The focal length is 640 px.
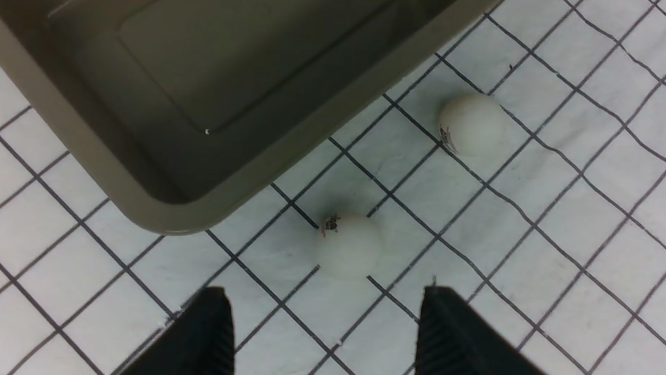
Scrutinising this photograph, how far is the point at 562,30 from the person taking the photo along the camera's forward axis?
0.45 metres

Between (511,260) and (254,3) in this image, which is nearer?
(511,260)

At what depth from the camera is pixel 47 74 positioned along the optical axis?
310 millimetres

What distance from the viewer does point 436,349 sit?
104 mm

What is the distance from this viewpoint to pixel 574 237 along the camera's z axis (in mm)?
408

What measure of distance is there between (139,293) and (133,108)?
0.377 feet

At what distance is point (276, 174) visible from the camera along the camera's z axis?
308 mm

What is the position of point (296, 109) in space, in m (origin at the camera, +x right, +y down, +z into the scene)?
(-0.023, -0.050, 0.412)

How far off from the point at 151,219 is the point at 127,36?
0.563 feet

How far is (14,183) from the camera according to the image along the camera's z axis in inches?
14.94

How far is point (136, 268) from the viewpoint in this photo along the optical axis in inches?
14.69

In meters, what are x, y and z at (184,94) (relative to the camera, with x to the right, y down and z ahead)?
(-0.094, -0.059, 0.406)

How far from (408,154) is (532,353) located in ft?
0.46

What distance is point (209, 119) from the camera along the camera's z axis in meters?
0.40

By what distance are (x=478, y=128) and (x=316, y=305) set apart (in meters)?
0.14

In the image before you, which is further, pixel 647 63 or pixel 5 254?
pixel 647 63

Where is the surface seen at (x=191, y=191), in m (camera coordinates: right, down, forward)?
(-0.086, 0.002, 0.388)

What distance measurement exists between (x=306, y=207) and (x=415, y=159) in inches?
3.03

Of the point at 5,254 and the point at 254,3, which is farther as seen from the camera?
the point at 254,3

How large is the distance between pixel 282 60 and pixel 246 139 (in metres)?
0.06

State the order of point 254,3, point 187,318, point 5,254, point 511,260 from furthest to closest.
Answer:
point 254,3
point 511,260
point 5,254
point 187,318

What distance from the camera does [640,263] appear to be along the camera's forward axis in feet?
1.34

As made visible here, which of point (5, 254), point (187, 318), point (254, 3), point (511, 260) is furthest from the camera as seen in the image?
point (254, 3)
